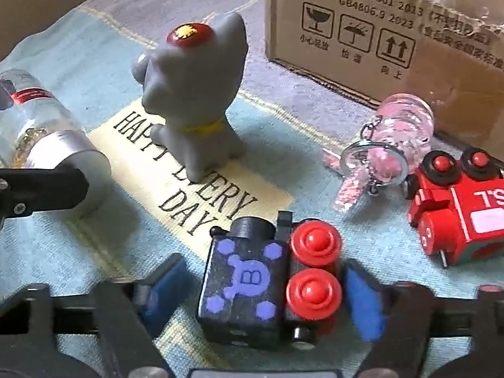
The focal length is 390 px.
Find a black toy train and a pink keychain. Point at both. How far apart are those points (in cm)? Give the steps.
Black toy train: pixel (273, 285), depth ≈ 13.1 cm
Pink keychain: pixel (388, 138), depth ≈ 17.3 cm
Gap across the image ≈ 7.7 cm
Depth gap = 17.3 − 13.1 = 4.2 cm
Straight-line distance = √(gap across the image² + depth gap²) = √(7.7² + 4.2²) = 8.8 cm
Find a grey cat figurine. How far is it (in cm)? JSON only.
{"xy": [194, 96], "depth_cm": 16.2}
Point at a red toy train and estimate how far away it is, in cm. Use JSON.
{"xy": [467, 212], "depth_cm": 15.3}
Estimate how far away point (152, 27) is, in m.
0.286
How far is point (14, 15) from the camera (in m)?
0.433
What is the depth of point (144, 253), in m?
0.168
